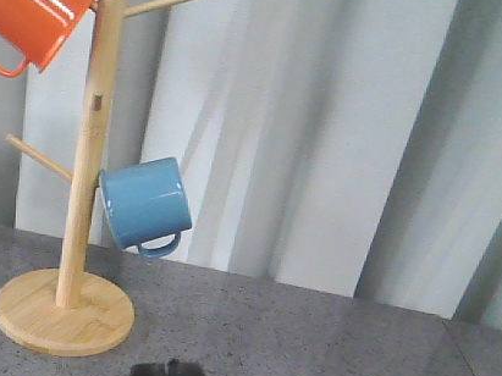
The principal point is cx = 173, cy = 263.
I need the 3D location of the wooden mug tree in the camera's coordinate frame (x right, y down, z forward). What is it in centimetres?
Answer: [-10.6, 4.5, 55.5]
